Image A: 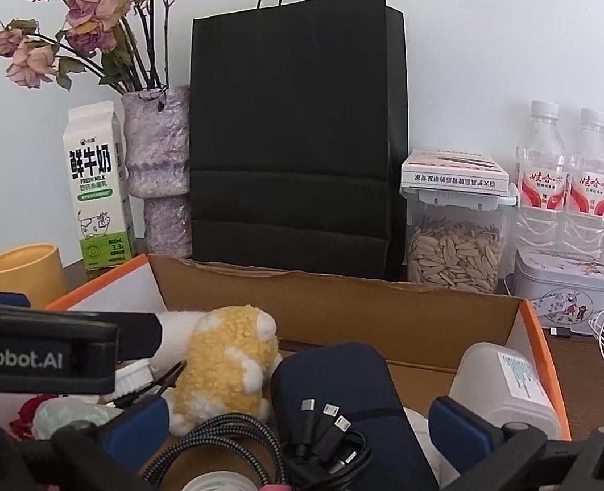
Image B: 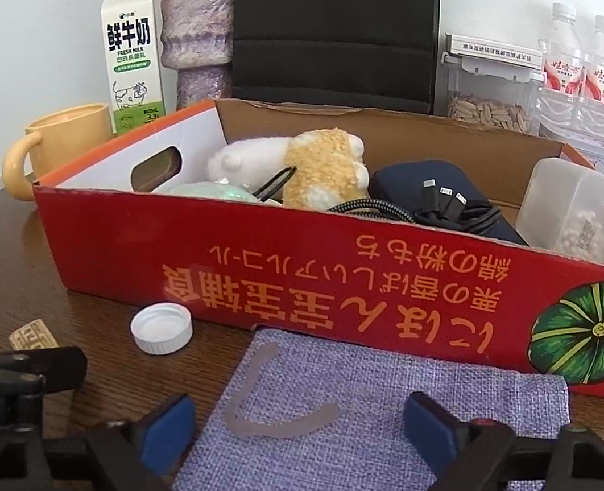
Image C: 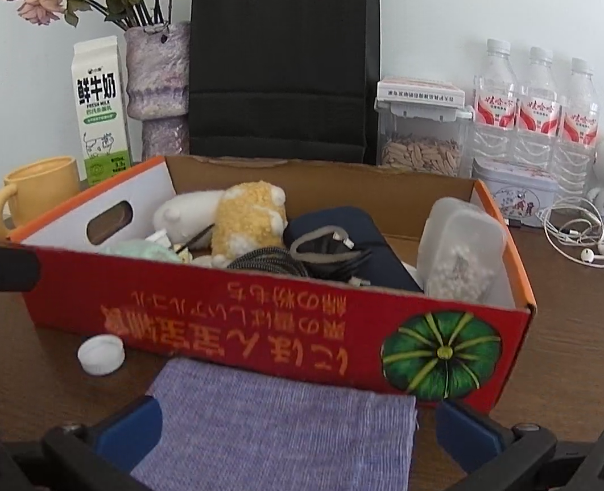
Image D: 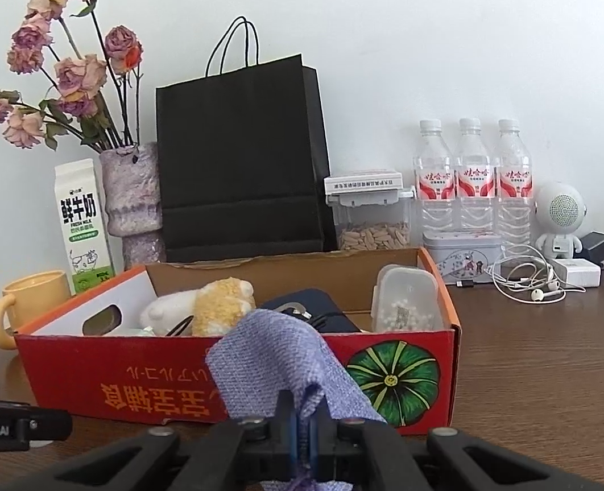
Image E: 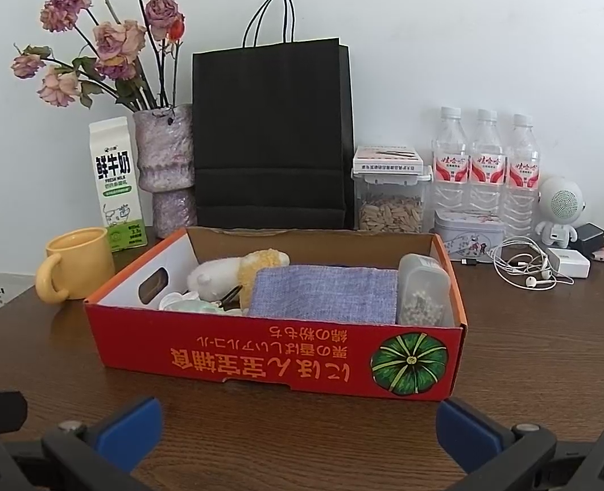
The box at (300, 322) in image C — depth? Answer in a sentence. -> Looking through the camera, the box at (300, 322) in image C is about 0.204 metres away.
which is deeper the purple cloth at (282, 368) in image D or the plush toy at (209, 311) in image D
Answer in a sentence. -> For the purple cloth at (282, 368) in image D versus the plush toy at (209, 311) in image D, the deeper object is the plush toy.
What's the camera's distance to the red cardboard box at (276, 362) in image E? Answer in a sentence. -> The red cardboard box at (276, 362) in image E is at a depth of 0.327 metres.
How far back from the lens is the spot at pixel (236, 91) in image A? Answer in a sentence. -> The camera depth at the spot at pixel (236, 91) in image A is 0.471 metres.
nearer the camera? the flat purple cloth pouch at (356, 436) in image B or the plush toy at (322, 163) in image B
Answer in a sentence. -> Of the two, the flat purple cloth pouch at (356, 436) in image B and the plush toy at (322, 163) in image B, the one nearest the camera is the flat purple cloth pouch.
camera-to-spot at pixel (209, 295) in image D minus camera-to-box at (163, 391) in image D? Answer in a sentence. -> The depth of the spot at pixel (209, 295) in image D exceeds that of the box at (163, 391) in image D by 0.130 metres.
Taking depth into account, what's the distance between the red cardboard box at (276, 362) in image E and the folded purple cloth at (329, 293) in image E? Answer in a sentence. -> From the red cardboard box at (276, 362) in image E to the folded purple cloth at (329, 293) in image E it is 0.079 metres.
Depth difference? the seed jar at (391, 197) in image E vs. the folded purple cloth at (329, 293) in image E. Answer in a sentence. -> The front-to-back separation from the folded purple cloth at (329, 293) in image E back to the seed jar at (391, 197) in image E is 0.257 metres.
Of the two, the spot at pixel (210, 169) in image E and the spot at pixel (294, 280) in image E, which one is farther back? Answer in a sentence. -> Comparing how far the spot at pixel (210, 169) in image E and the spot at pixel (294, 280) in image E are from the camera, the farther is the spot at pixel (210, 169) in image E.
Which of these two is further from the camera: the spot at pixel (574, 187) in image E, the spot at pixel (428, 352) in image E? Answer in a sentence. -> Seen from the camera, of the spot at pixel (574, 187) in image E and the spot at pixel (428, 352) in image E the further one is the spot at pixel (574, 187) in image E.
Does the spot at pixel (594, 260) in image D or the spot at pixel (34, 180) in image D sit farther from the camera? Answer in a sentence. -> Between the spot at pixel (594, 260) in image D and the spot at pixel (34, 180) in image D, the more distant from the lens is the spot at pixel (34, 180) in image D.
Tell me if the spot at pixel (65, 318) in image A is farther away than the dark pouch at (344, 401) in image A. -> no
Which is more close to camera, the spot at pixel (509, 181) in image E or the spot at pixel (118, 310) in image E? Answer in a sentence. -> From the camera's viewpoint, the closer of the spot at pixel (509, 181) in image E and the spot at pixel (118, 310) in image E is the spot at pixel (118, 310) in image E.
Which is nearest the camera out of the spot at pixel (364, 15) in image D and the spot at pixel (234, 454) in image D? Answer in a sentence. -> Looking at the spot at pixel (364, 15) in image D and the spot at pixel (234, 454) in image D, what sits nearer the lens is the spot at pixel (234, 454) in image D.
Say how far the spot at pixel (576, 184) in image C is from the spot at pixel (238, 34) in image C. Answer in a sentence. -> The spot at pixel (576, 184) in image C and the spot at pixel (238, 34) in image C sit about 0.504 metres from each other.
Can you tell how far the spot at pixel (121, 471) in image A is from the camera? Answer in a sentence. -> The spot at pixel (121, 471) in image A sits 0.064 metres from the camera.
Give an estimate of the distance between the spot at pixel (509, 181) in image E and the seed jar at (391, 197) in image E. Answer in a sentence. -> Measured in 3D, the distance from the spot at pixel (509, 181) in image E to the seed jar at (391, 197) in image E is 0.207 metres.
